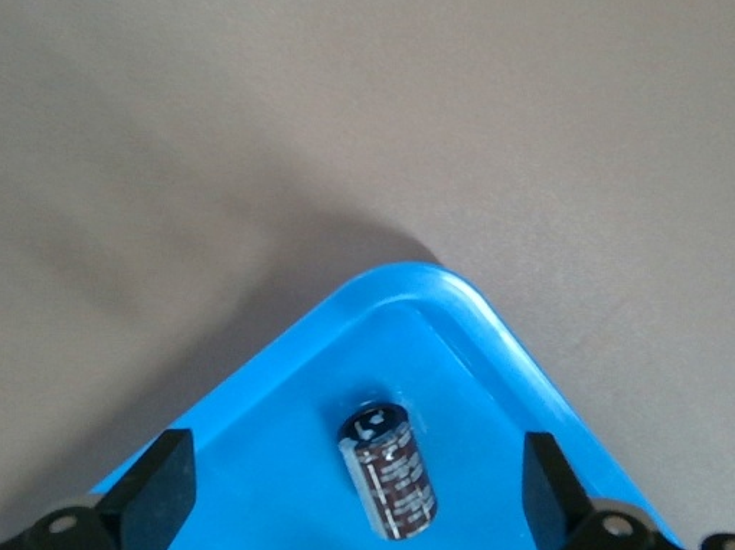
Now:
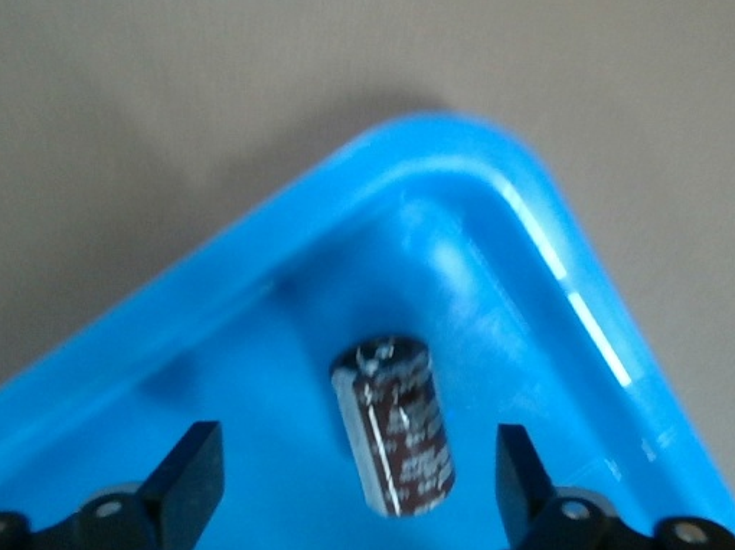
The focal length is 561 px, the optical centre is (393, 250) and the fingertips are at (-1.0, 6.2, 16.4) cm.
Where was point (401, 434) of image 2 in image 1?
[392, 481]
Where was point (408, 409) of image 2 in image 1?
[396, 463]
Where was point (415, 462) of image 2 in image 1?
[404, 501]
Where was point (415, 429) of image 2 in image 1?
[402, 477]
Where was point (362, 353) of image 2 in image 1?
[360, 423]
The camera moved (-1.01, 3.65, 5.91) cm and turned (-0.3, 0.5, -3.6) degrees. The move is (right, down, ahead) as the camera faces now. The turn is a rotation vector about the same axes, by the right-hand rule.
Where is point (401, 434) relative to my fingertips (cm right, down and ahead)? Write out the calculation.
In image 1: (392, 481)
Lens distortion: small
Corrected for the turn = (392, 481) rotated by (0.3, -0.5, 3.6) degrees = (373, 477)
Parallax in y = 477 - 434 = 43 px
Pixels from centre = 477 - 250 = 227 px
Depth = (focal length * move down - pixels from centre * move ahead) / parallax = (561 * 3.65 - 227 * 5.91) / 43 = (2047.65 - 1341.57) / 43 = 706.08 / 43 = 16.4 cm
Right of the camera = (x - centre x) * depth / focal length = (401 - 393) * 16.4 / 561 = 0.2 cm
Down from the camera = (y - centre y) * depth / focal length = (434 - 250) * 16.4 / 561 = 5.4 cm
From the fingertips = (right, down, depth) - fingertips = (0.2, 5.4, 16.4) - (-1.0, 6.2, 16.4) = (1.2, -0.8, 0.0) cm
Between the fingers? yes
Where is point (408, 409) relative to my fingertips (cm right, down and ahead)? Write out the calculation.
In image 1: (396, 463)
Lens distortion: small
Corrected for the turn = (396, 463) rotated by (0.3, -0.5, 3.6) degrees = (378, 459)
Parallax in y = 459 - 409 = 50 px
Pixels from centre = 459 - 250 = 209 px
Depth = (focal length * move down - pixels from centre * move ahead) / parallax = (561 * 3.65 - 209 * 5.91) / 50 = (2047.65 - 1235.19) / 50 = 812.46 / 50 = 16.2 cm
Right of the camera = (x - centre x) * depth / focal length = (408 - 393) * 16.2 / 561 = 0.4 cm
Down from the camera = (y - centre y) * depth / focal length = (409 - 250) * 16.2 / 561 = 4.6 cm
From the fingertips = (right, down, depth) - fingertips = (0.4, 4.6, 16.2) - (-1.0, 6.2, 16.4) = (1.4, -1.6, -0.2) cm
Between the fingers? maybe
